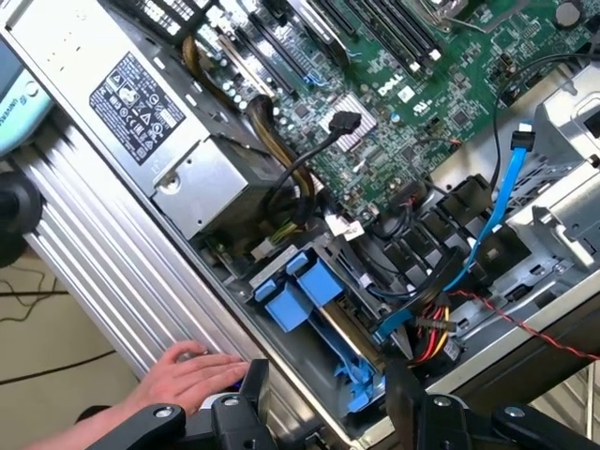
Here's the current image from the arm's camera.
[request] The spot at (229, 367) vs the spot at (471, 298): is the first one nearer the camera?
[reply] No.
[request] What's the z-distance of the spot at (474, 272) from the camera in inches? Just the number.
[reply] 11.2
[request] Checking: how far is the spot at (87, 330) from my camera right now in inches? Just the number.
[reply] 62.2
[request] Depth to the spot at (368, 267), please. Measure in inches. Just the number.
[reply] 15.3
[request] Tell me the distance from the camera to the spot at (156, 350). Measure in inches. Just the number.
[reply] 19.0
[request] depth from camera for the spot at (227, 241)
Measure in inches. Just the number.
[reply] 11.9
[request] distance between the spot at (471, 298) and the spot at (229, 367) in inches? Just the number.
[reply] 11.0
